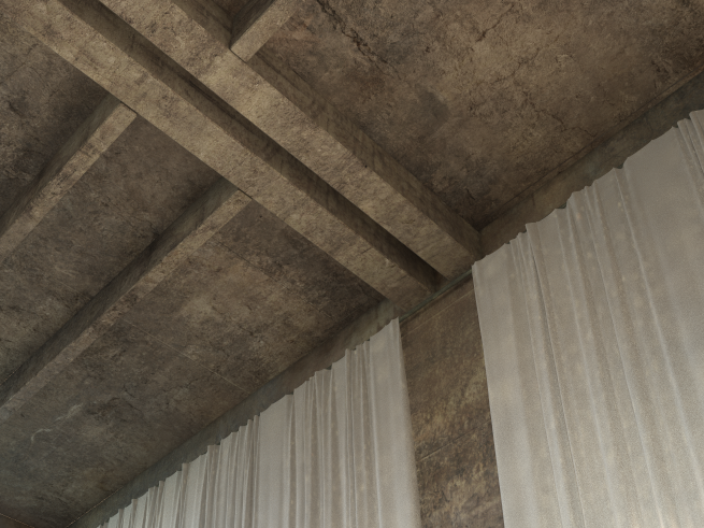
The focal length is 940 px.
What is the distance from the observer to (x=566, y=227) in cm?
972

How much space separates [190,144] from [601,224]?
4.04 metres

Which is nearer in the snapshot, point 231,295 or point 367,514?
point 367,514

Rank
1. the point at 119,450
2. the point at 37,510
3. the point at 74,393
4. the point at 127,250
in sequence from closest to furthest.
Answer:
the point at 127,250 → the point at 74,393 → the point at 119,450 → the point at 37,510

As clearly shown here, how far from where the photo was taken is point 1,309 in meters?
11.8

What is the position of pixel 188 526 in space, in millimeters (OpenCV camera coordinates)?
(-2145, 3393, 11978)

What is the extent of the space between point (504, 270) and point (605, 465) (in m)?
2.93

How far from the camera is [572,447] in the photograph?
7945 millimetres

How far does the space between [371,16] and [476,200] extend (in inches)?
96.0

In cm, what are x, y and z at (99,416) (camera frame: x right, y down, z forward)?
(-358, 214, 1322)

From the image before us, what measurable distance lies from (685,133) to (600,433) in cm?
308

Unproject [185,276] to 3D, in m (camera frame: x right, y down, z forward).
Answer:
(-1.99, 0.16, 11.47)

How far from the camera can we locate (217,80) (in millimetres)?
9129

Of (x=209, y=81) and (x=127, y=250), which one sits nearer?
(x=209, y=81)

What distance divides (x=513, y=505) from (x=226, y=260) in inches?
190

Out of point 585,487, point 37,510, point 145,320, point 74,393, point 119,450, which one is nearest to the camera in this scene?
point 585,487

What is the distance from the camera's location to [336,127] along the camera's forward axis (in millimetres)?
9762

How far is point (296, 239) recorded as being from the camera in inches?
437

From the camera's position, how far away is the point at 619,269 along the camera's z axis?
885 cm

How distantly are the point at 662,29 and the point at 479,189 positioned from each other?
7.79 ft

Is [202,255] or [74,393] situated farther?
[74,393]

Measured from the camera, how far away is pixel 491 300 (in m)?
9.92

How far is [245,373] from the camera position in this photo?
12.7 metres
